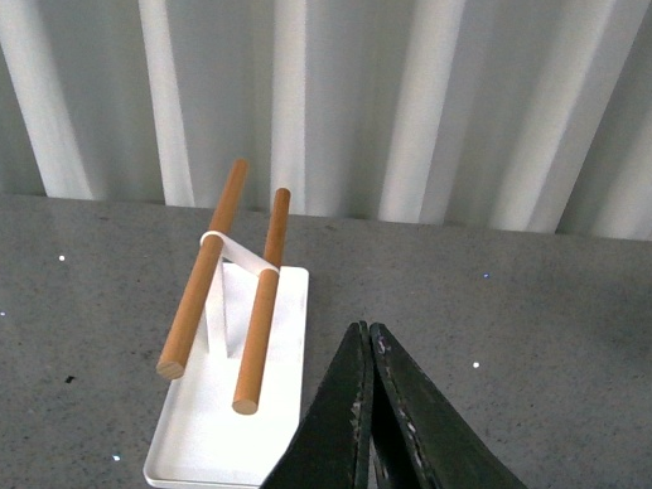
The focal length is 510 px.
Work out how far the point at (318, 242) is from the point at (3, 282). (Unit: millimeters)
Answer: Just about 348 millimeters.
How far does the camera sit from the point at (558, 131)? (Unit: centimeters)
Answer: It's about 58.0 centimeters away.
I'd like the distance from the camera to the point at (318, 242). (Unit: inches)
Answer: Somewhere near 24.4 inches.
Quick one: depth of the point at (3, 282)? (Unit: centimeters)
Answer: Roughly 51.5 centimeters from the viewpoint.
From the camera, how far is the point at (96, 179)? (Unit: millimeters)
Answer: About 645 millimeters.
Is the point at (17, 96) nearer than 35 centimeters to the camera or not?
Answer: no
